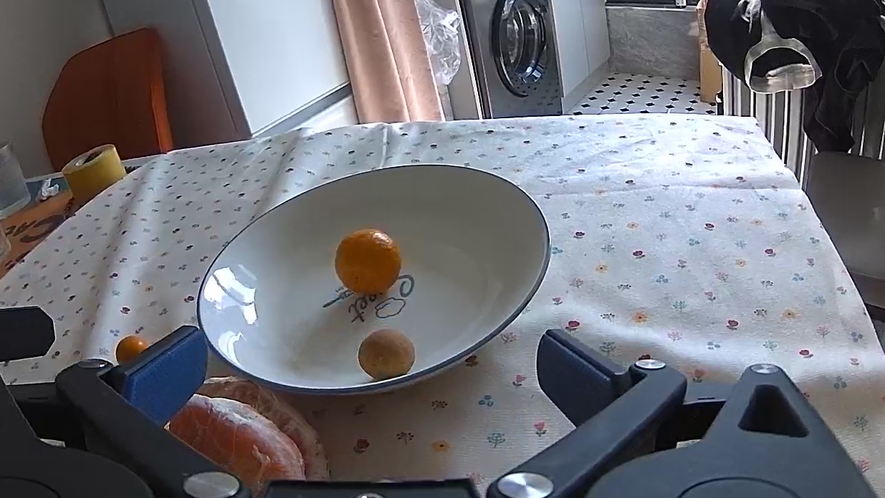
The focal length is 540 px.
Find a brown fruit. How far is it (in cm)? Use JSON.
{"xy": [383, 352], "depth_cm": 25.9}
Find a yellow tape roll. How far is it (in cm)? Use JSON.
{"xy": [97, 168], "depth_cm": 61.2}
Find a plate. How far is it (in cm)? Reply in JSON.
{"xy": [276, 311], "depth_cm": 32.7}
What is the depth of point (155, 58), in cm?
114.3
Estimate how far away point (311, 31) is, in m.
1.228
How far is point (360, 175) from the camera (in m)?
0.394
